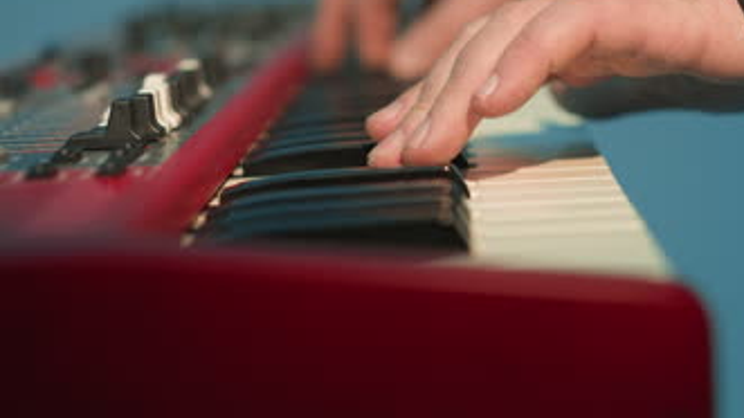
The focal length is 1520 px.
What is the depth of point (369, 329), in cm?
43.7
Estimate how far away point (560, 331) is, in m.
0.434
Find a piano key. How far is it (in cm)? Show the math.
Location: (349, 223)
Edges: (203, 228), (464, 221)
Size in the image = √((464 − 203)² + (228 − 221)²) = 261 px
Actual size ≈ 8.9 cm
Depth = focal length × actual size ÷ size in the image = 1520 × 8.9 ÷ 261 = 51.8 cm
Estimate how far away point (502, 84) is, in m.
0.548
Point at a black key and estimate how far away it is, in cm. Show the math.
Location: (340, 194)
Edges: (210, 212), (461, 187)
Size in the image = √((461 − 210)² + (212 − 187)²) = 252 px
Actual size ≈ 9.1 cm
Depth = focal length × actual size ÷ size in the image = 1520 × 9.1 ÷ 252 = 54.9 cm
